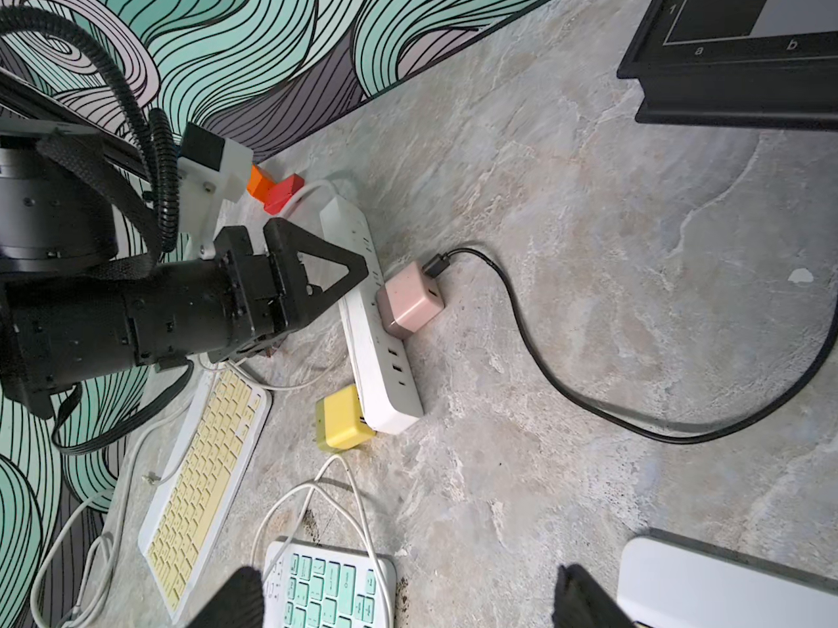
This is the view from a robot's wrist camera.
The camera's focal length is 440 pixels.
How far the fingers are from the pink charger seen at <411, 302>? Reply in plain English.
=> The distance separating the pink charger seen at <411, 302> from the fingertips is 25.6 centimeters.
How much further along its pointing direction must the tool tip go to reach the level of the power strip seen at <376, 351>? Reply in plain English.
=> Counting only the direction the gripper points, the power strip seen at <376, 351> is ahead of the jaw tips by 22.7 centimeters.
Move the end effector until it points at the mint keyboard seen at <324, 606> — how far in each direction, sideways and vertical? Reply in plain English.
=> The planar move that aligns the end effector with the mint keyboard seen at <324, 606> is 5.9 centimeters left and 23.6 centimeters down.
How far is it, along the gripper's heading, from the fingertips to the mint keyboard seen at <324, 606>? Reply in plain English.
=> Along the tool axis, the mint keyboard seen at <324, 606> sits beyond the tool tip by 15.5 centimeters.
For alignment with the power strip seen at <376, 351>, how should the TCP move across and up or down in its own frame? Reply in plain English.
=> To line the gripper up with the power strip seen at <376, 351> in its own frame, it should move 1.9 centimeters left and 6.7 centimeters down.
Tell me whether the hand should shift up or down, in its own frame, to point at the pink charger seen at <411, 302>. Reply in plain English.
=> In the gripper's frame, the vertical direction toward the pink charger seen at <411, 302> is down.
